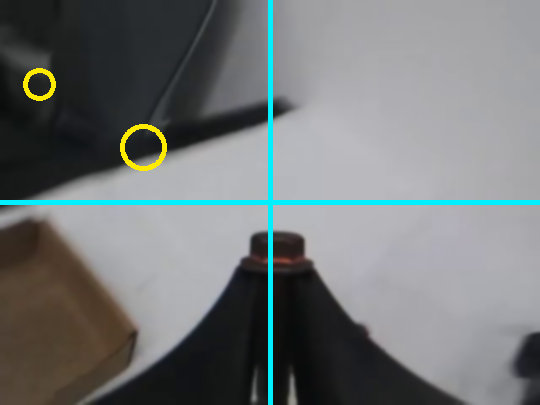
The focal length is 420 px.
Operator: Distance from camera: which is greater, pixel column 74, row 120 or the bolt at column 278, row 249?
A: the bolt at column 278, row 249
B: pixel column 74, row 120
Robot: B
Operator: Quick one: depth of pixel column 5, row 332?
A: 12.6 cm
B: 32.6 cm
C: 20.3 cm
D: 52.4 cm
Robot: B
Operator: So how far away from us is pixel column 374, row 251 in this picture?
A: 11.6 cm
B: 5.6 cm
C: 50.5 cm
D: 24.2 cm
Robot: C
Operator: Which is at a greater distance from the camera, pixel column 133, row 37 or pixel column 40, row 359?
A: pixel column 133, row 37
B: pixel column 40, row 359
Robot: A
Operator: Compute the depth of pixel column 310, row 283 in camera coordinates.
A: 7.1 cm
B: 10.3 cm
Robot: B
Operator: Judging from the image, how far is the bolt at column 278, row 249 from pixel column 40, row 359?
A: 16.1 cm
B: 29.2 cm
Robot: B
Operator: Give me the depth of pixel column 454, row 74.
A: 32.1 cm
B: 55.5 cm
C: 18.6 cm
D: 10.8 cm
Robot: B
